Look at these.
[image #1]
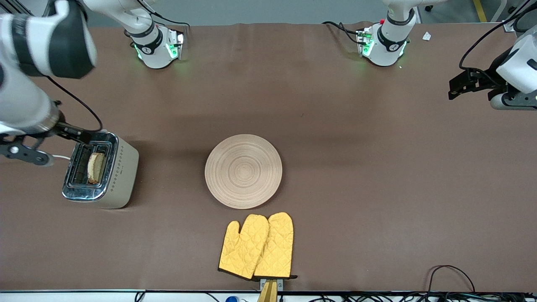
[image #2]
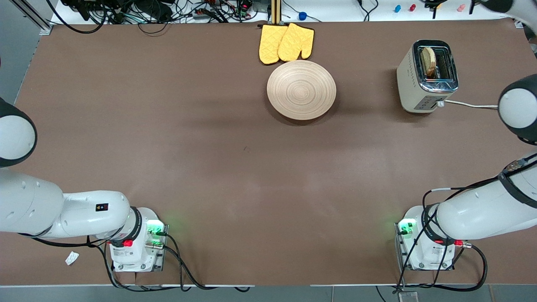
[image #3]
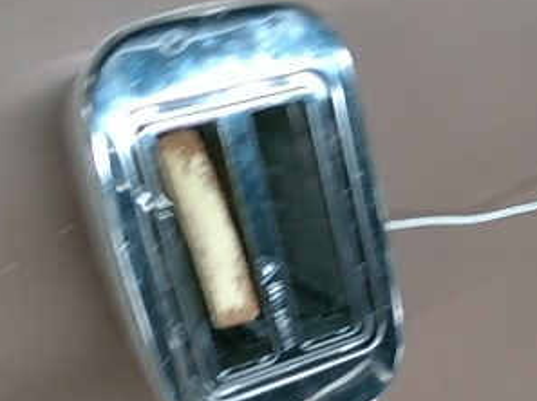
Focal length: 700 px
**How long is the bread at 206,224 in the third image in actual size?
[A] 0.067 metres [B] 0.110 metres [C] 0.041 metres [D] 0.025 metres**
[B] 0.110 metres

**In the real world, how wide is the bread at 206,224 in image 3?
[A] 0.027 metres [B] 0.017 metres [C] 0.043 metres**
[A] 0.027 metres

